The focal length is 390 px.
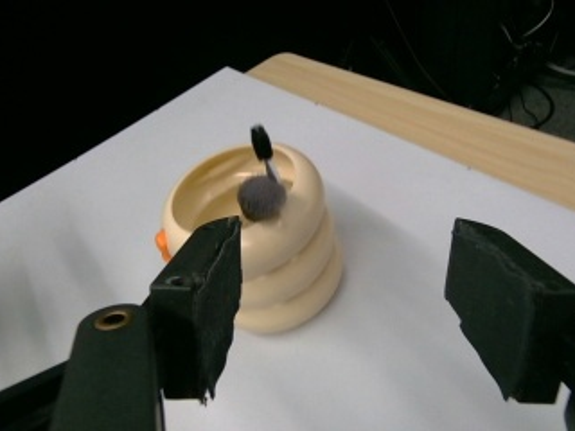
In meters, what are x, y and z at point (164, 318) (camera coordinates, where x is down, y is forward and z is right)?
(0.018, 0.070, -0.022)

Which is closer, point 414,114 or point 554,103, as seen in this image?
point 414,114

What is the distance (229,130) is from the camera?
469 millimetres

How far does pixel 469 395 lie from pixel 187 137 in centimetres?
40.3

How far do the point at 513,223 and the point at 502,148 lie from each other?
0.117 m

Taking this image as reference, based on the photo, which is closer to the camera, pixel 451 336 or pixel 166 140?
pixel 451 336

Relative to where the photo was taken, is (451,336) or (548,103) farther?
(548,103)

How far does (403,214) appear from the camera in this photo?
0.313 metres

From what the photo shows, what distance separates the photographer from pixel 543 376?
0.069m

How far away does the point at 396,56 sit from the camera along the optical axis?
1365 mm

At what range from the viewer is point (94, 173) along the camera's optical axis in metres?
0.483

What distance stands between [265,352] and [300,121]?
0.879ft

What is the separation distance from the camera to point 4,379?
1.026 feet

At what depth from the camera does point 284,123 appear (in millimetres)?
448

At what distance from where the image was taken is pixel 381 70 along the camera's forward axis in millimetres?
1432

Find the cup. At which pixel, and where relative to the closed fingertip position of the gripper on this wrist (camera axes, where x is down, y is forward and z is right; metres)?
(277, 243), offset (0.008, 0.098, -0.019)

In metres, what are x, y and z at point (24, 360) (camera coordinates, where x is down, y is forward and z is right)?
(0.116, 0.321, -0.210)

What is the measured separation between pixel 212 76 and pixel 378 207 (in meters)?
0.368
